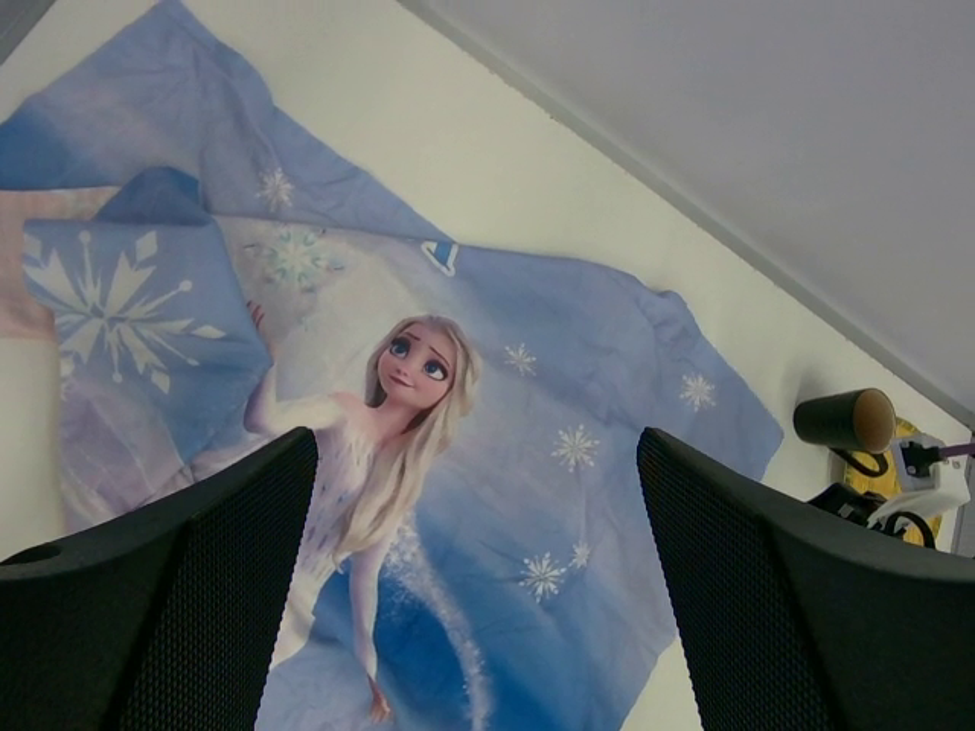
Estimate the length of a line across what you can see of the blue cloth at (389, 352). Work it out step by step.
True span ≈ 68.4 cm
Endpoints: (105, 46), (663, 647)
Span in the image = √((663 - 105)² + (647 - 46)²) = 820 px
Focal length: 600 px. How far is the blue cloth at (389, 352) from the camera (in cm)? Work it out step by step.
Depth = focal length · true span / span in the image = 600 · 68.4 / 820 = 50.0 cm
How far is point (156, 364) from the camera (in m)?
0.377
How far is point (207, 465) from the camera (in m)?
0.426
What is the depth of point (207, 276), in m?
0.354
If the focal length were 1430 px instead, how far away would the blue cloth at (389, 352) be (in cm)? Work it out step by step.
Depth = focal length · true span / span in the image = 1430 · 68.4 / 820 = 119.3 cm
